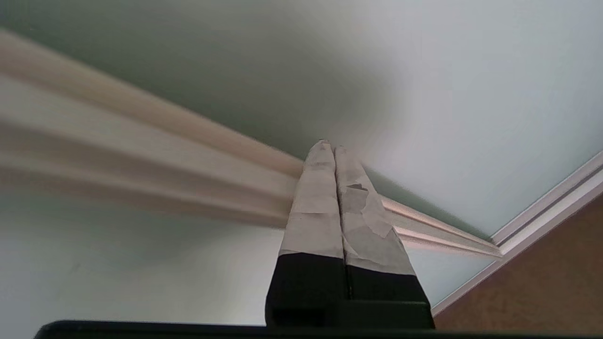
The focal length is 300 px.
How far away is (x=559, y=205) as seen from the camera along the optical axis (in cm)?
67.9

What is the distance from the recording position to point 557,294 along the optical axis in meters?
0.680

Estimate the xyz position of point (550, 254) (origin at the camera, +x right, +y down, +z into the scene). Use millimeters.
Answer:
(587, 207, 706)

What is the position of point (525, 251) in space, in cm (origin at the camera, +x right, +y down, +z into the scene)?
(54.3, 20.4, 73.0)

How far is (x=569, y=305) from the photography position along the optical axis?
665mm

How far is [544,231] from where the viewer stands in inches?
26.95

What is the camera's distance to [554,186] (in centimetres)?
68.2

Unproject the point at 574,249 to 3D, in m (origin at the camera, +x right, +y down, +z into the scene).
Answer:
(0.625, 0.189, 0.687)

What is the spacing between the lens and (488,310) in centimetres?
73.8

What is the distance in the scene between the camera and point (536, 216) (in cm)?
69.6

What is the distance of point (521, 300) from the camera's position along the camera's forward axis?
71.0cm

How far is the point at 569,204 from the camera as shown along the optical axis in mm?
671

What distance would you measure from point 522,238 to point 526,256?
0.085 m
